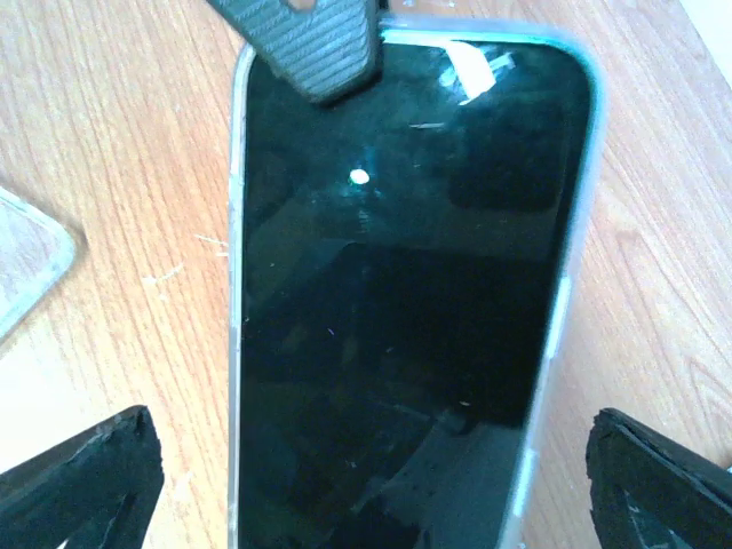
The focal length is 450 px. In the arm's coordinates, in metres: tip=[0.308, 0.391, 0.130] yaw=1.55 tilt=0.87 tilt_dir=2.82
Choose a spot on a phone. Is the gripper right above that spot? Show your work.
Phone: pixel (410, 212)
Going straight down, the gripper lands at: (361, 425)
Offset right in the image: about 0.002 m
Offset up in the image: about 0.042 m
Image right, in the arm's axes = (cos(yaw), sin(yaw)) = (cos(1.55), sin(1.55)) = (0.021, 1.000)
Image up, in the arm's axes = (-sin(yaw), cos(yaw)) = (-1.000, 0.021)
Move = offset right * image right + offset up * image up = 0.002 * (0.021, 1.000) + 0.042 * (-1.000, 0.021) = (-0.042, 0.003) m
Target = tip + move = (0.308, 0.391) + (-0.042, 0.003) = (0.266, 0.394) m
Length of the move = sqrt((-0.042)^2 + 0.003^2) = 0.042 m
Lined up (within 0.02 m)? 0.042 >= 0.02, so no
